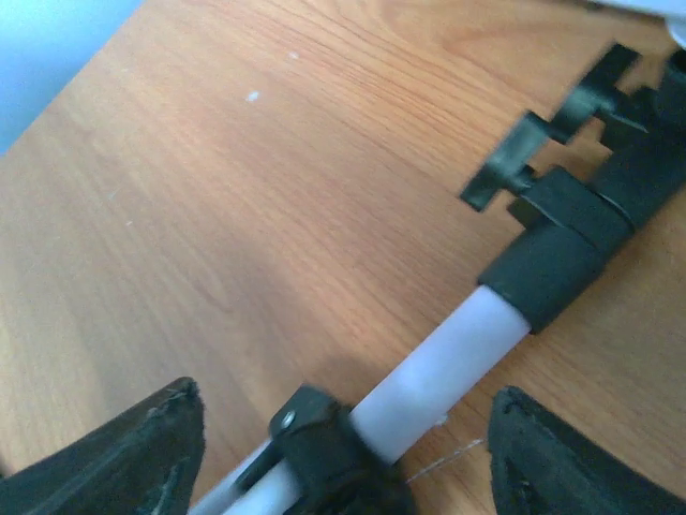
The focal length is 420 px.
point (450, 52) or the black collar located at (557, 259) farther away: Point (450, 52).
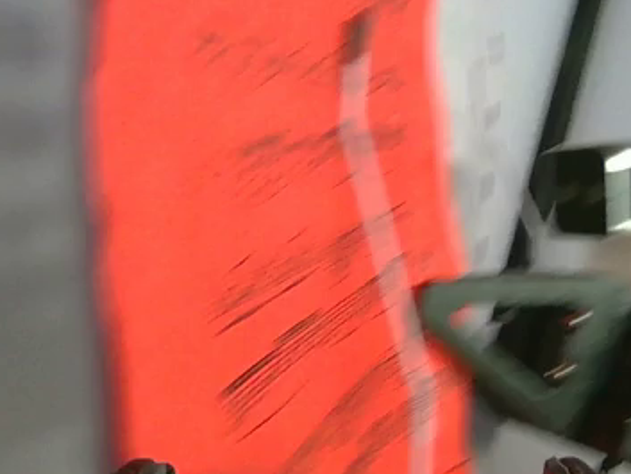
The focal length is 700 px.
point (503, 457) or point (606, 421) farther away: Point (503, 457).
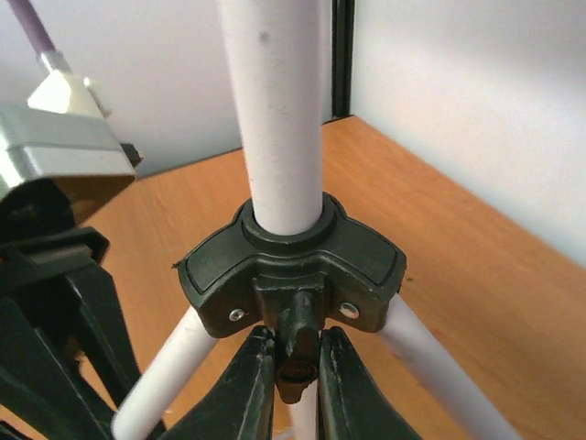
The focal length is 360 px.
point (507, 265) or the black collar located at (293, 266) farther away: Point (507, 265).
